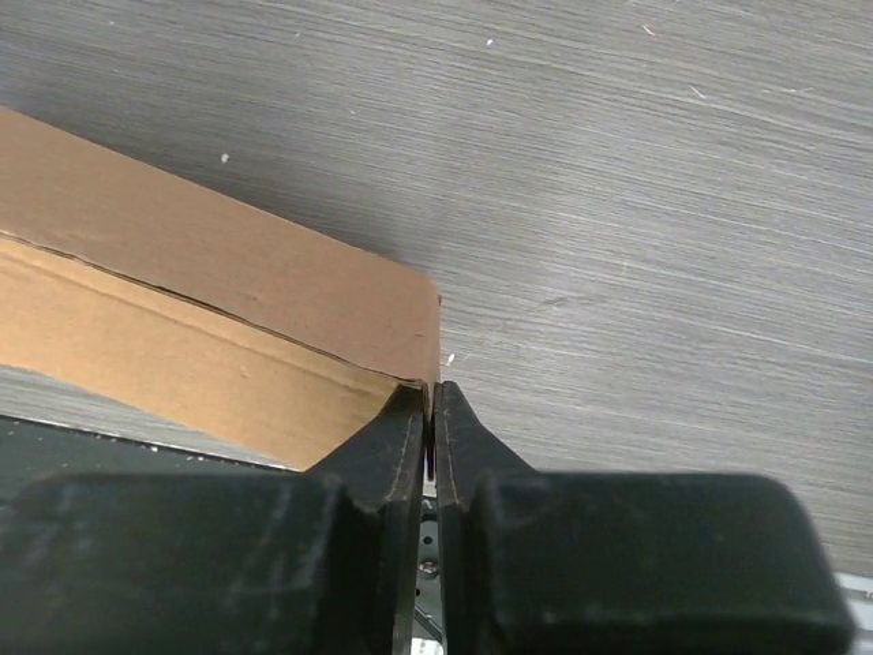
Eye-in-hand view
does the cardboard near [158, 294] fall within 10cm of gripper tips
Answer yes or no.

yes

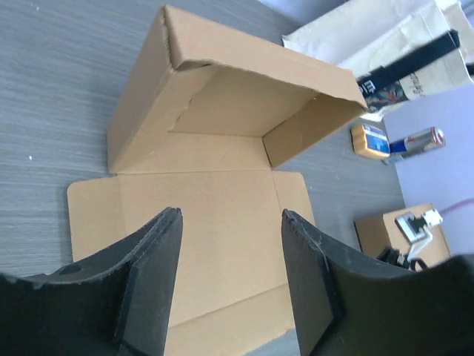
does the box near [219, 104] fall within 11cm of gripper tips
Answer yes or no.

no

